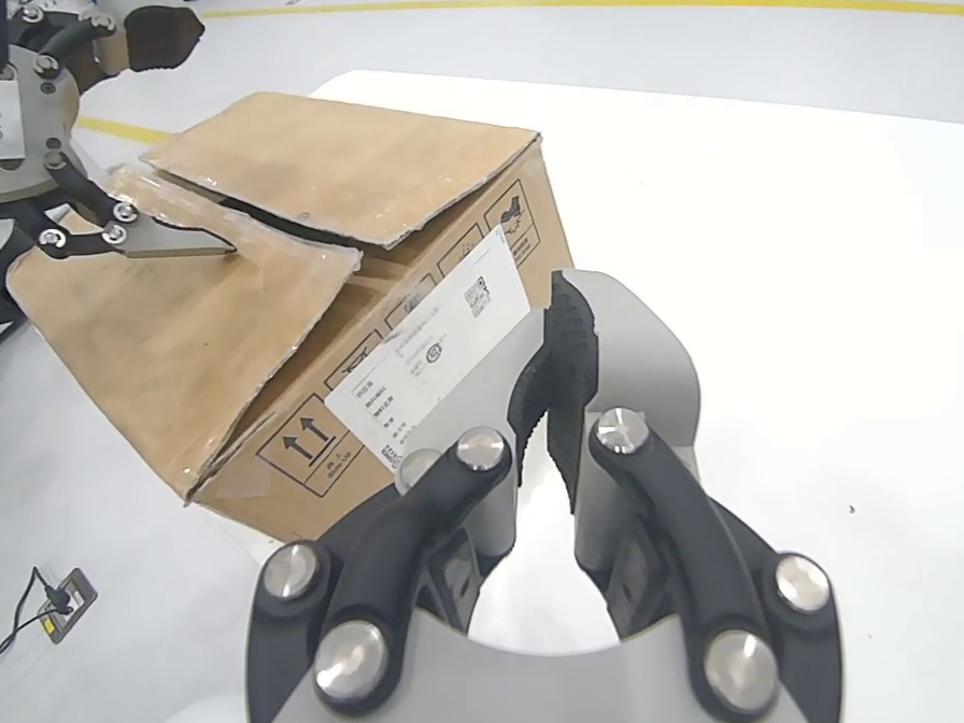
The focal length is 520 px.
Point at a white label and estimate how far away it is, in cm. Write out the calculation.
Pixel: (426, 357)
Edge pixels: (357, 438), (517, 273)
Size in pixels = √((517 - 357)² + (438 - 273)²) = 230 px
Physical size ≈ 12.6 cm
Distance from the camera = focal length × physical size / size in pixels = 520 × 12.6 / 230 = 28.5 cm
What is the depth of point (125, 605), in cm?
100.9
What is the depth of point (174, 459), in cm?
20.4
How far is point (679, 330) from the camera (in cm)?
38.3
